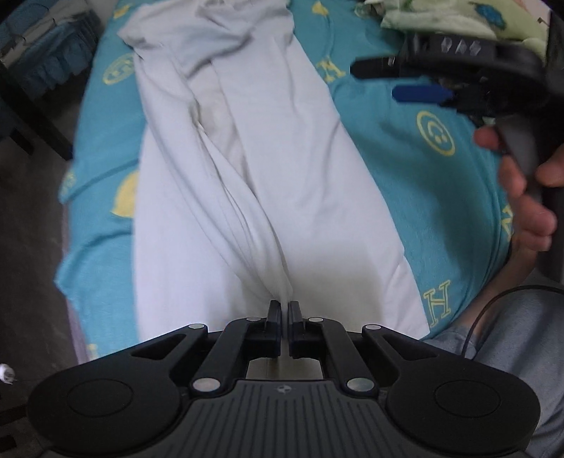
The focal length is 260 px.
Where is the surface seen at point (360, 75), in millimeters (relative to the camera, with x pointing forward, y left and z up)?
(157, -56, 125)

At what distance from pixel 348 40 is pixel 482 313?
47.0 centimetres

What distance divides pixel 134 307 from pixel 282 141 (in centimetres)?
21.9

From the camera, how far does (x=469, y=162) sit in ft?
0.992

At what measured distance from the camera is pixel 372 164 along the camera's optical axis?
0.883 ft

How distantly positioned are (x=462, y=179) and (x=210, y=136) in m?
0.321

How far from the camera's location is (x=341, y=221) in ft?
0.771

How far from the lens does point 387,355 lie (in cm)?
7.1

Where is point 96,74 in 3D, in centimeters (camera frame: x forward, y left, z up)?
(32.0, 35.7, 32.6)

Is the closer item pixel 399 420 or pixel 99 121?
pixel 399 420

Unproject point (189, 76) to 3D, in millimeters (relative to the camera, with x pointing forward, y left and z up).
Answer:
(283, 127, 228)

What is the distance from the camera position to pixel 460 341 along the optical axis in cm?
23.3

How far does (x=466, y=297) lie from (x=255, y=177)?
27.8 cm

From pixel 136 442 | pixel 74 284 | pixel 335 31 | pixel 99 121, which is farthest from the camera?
pixel 335 31

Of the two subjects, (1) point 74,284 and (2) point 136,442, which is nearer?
(2) point 136,442

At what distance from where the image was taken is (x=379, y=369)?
0.242ft

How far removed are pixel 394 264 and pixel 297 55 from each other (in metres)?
0.308

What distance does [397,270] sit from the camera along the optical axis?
22.9cm

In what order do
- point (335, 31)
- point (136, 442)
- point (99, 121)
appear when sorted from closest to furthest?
point (136, 442)
point (99, 121)
point (335, 31)

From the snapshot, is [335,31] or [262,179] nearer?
[262,179]

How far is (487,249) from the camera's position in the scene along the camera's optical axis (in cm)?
27.3

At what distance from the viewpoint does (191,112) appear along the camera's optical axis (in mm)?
237

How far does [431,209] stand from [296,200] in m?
0.161
